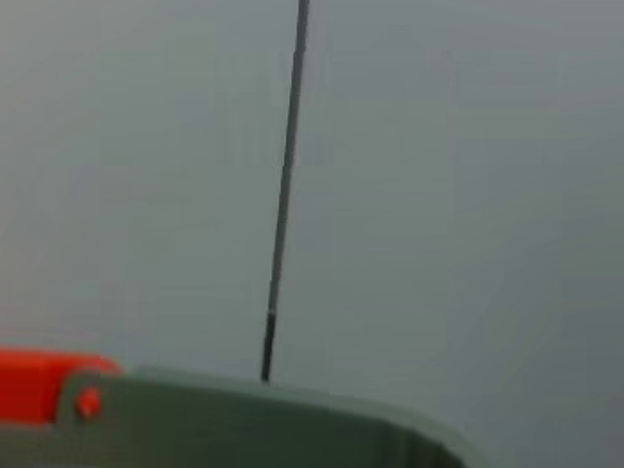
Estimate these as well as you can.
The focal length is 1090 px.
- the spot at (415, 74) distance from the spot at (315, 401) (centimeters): 14
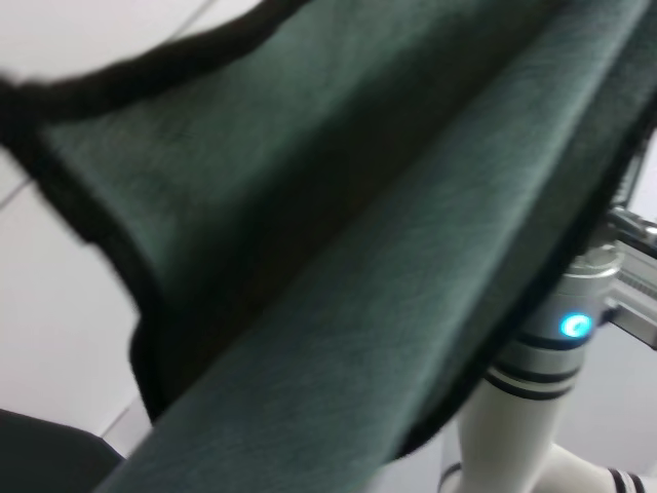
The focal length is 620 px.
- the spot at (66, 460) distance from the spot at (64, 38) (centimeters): 43
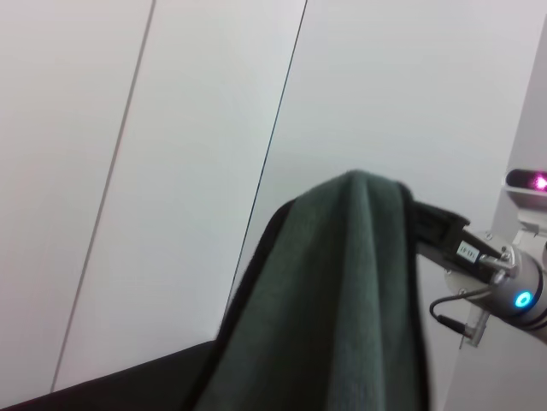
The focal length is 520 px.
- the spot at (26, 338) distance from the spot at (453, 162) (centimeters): 66
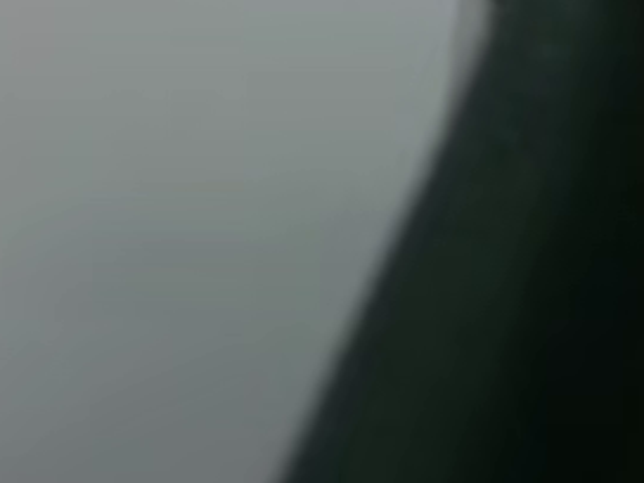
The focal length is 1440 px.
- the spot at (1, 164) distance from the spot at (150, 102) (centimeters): 9
